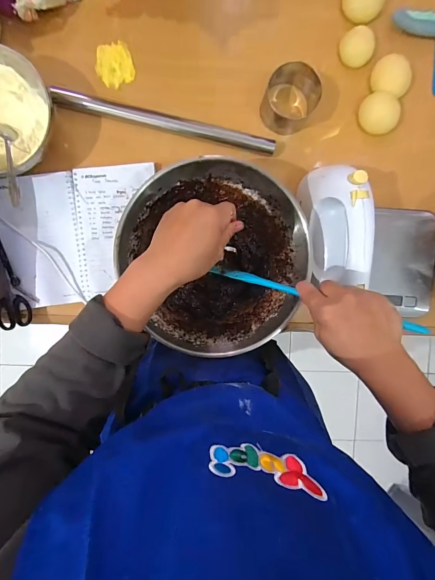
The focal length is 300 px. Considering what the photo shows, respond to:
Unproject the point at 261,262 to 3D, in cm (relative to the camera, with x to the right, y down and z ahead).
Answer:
(7.0, -4.3, 49.6)

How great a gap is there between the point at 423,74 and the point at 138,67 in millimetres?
452

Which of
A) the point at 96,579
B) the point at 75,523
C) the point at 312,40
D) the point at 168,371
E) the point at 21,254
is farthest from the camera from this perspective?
the point at 312,40

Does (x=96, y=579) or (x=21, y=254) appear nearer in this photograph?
(x=96, y=579)

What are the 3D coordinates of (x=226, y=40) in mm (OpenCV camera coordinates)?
(11, -405, 513)

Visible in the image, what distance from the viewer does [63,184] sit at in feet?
1.568

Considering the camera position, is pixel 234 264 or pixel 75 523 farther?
pixel 234 264

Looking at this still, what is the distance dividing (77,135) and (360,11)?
48.2 centimetres

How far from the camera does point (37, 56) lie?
1.536ft

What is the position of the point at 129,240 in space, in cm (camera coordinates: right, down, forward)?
(-12.8, -7.0, 43.3)

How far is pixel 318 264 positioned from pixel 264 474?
337 millimetres

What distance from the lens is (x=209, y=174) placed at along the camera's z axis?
17.23 inches

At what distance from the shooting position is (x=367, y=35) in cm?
51.3

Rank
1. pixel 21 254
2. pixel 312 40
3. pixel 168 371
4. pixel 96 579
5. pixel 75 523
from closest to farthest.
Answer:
pixel 96 579
pixel 75 523
pixel 168 371
pixel 21 254
pixel 312 40

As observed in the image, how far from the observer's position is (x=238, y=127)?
53.7 centimetres

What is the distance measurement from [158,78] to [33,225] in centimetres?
31.3

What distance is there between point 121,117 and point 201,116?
0.437 ft

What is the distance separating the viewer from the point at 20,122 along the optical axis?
1.460 ft

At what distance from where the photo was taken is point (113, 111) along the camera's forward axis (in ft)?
1.607

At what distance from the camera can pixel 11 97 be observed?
439mm

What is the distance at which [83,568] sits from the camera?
0.474ft

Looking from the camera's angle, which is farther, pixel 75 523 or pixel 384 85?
pixel 384 85

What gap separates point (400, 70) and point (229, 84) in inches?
10.55
